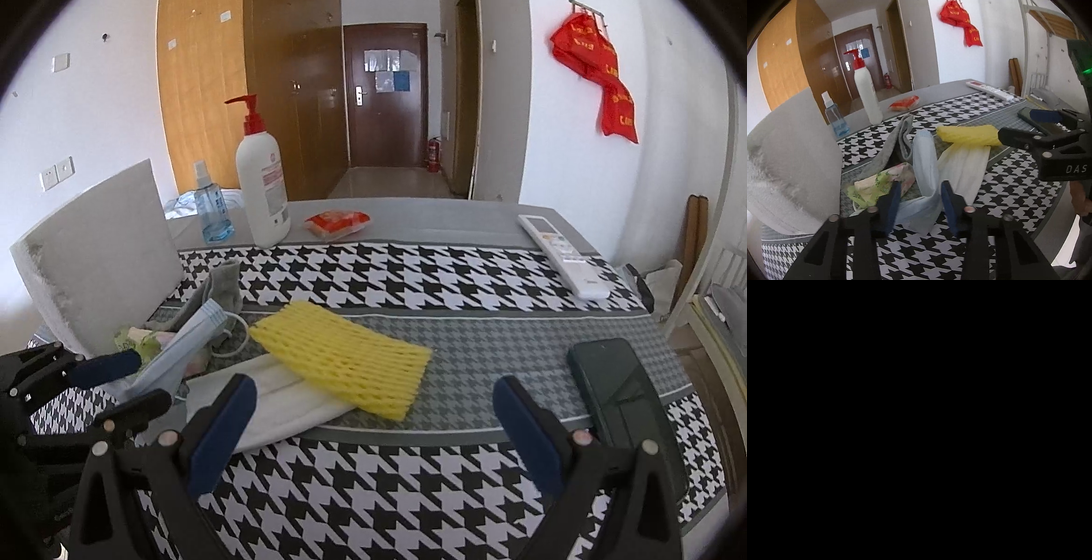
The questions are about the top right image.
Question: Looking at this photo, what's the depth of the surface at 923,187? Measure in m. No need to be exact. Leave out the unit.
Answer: 0.13

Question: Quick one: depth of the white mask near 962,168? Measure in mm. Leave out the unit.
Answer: 169

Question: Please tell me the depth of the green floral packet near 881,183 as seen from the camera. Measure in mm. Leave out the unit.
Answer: 144

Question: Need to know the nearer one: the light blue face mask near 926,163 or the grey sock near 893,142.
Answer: light blue face mask

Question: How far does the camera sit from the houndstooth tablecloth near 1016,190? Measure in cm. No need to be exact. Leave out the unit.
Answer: 14

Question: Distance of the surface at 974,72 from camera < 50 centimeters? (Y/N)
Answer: N

